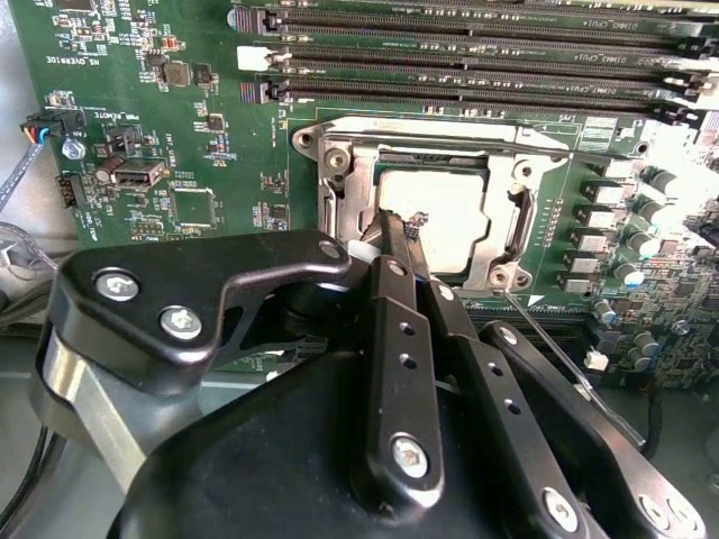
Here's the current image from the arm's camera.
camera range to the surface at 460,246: 17.8 cm
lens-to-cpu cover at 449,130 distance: 16.1 cm
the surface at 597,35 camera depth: 14.3 cm
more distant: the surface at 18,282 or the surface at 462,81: the surface at 18,282
